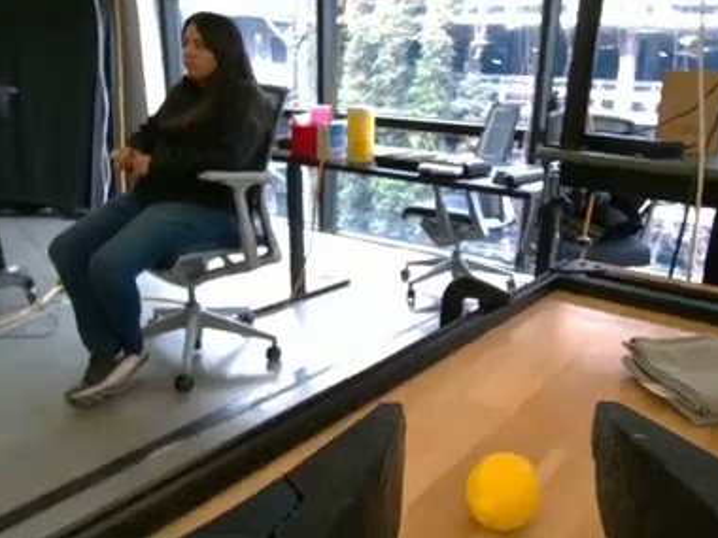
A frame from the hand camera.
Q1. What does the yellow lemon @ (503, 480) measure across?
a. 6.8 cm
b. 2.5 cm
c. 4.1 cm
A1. c

